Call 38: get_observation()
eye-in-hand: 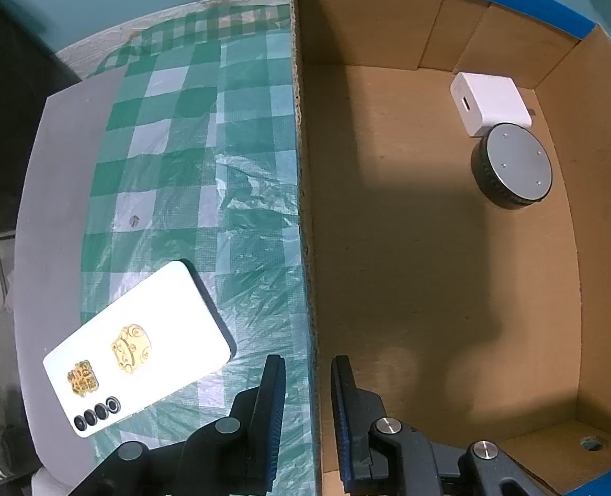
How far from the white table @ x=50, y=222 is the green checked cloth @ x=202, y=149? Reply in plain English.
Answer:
The distance from the green checked cloth @ x=202, y=149 to the white table @ x=50, y=222 is 15.0 cm.
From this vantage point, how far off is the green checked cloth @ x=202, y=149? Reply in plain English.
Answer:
The picture puts the green checked cloth @ x=202, y=149 at a depth of 21.5 cm.
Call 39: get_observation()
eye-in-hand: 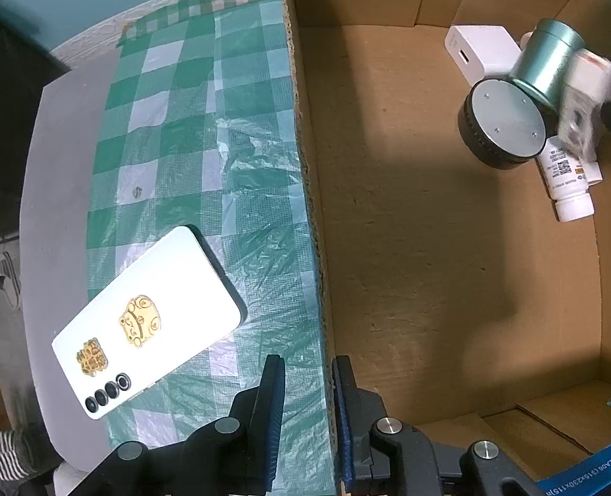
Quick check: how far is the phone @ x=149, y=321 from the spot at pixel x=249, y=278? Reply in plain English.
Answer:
The distance from the phone @ x=149, y=321 to the spot at pixel x=249, y=278 is 7.4 cm.
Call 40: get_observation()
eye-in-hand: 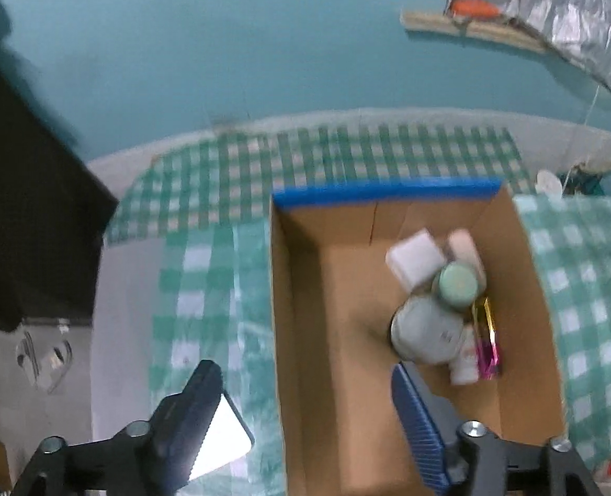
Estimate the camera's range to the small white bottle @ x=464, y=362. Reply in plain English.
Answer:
Relative to the camera, the small white bottle @ x=464, y=362 sits at a depth of 27.0 cm.
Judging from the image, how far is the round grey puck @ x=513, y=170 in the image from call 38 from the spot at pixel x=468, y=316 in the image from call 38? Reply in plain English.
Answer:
The real-world distance between the round grey puck @ x=513, y=170 in the image from call 38 and the spot at pixel x=468, y=316 in the image from call 38 is approximately 10.3 cm.
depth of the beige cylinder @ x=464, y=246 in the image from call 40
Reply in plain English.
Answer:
The estimated depth of the beige cylinder @ x=464, y=246 in the image from call 40 from the camera is 31.6 cm.
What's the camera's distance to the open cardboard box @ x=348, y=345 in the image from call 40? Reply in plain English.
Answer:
Relative to the camera, the open cardboard box @ x=348, y=345 in the image from call 40 sits at a depth of 31.7 cm.
